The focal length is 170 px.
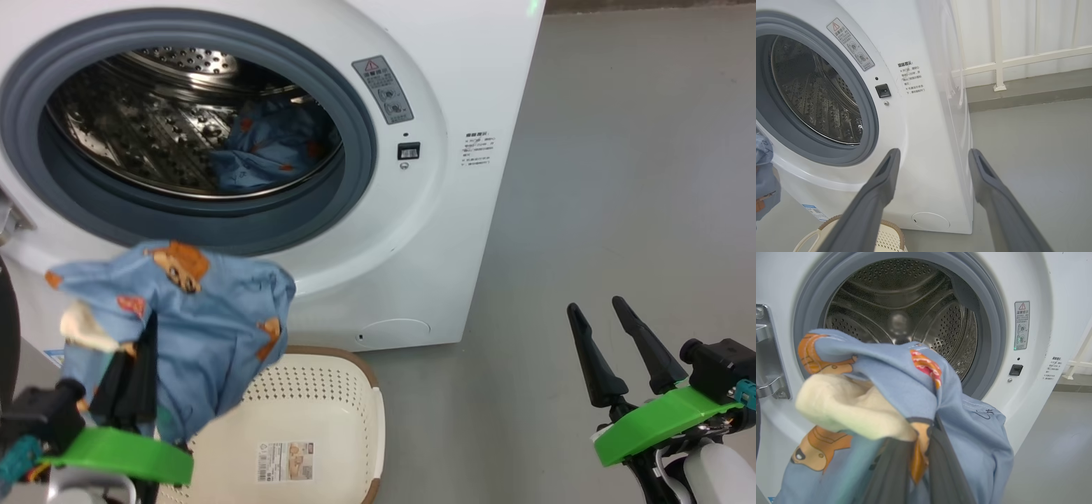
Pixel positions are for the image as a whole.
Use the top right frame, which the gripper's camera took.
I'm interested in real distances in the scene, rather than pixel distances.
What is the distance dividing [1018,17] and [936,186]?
35.64 inches

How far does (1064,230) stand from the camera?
1.329 feet

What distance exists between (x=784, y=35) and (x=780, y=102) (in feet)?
0.826

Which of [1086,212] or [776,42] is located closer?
[776,42]

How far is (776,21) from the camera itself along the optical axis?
0.257 m

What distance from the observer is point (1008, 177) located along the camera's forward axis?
1.936 feet

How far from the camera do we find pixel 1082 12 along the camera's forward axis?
0.735 metres

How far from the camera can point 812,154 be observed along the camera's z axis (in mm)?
436

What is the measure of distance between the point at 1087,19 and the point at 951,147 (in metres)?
1.019

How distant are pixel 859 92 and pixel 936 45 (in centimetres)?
14.8

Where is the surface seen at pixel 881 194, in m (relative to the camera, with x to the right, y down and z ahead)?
(-0.018, 0.029, 0.072)

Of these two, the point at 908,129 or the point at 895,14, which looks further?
the point at 908,129

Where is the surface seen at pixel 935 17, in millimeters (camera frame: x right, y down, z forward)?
(16, -157, 247)

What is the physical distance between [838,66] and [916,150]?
18.9 centimetres

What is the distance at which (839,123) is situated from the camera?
2.084ft

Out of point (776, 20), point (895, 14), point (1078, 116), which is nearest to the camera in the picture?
point (895, 14)

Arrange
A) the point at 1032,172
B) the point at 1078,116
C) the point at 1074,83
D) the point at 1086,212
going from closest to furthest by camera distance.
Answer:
the point at 1086,212 → the point at 1032,172 → the point at 1078,116 → the point at 1074,83

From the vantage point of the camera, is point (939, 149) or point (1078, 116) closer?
point (939, 149)

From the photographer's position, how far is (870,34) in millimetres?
221

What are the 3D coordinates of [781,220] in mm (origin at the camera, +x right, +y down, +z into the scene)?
(-613, 405, 721)

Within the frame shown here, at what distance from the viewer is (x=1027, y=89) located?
91.4cm

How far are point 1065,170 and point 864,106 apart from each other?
0.654m

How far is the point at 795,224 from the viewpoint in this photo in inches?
26.75
